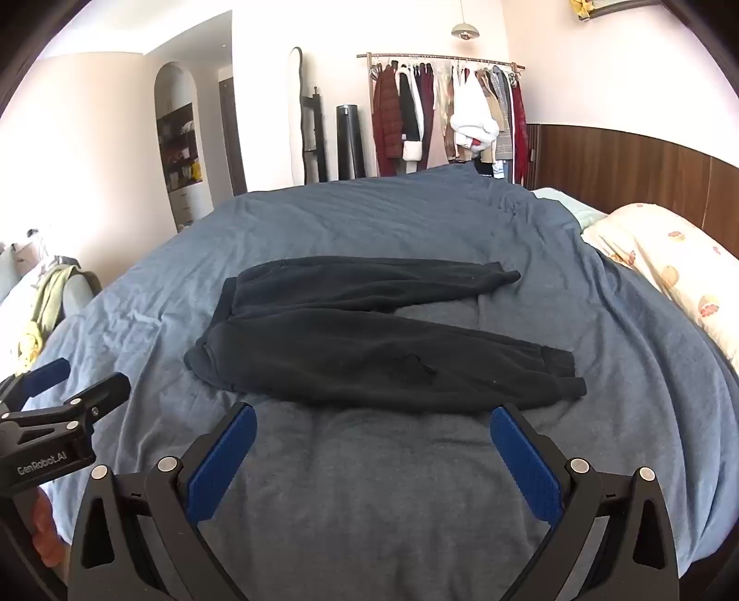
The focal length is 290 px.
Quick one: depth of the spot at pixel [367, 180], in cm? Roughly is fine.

138

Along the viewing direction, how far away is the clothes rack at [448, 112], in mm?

1238

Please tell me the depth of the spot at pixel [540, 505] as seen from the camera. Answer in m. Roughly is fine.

0.06

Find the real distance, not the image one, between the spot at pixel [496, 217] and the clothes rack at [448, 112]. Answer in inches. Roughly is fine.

36

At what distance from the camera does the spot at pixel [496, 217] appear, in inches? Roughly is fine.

32

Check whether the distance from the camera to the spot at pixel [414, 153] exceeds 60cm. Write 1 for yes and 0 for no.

1

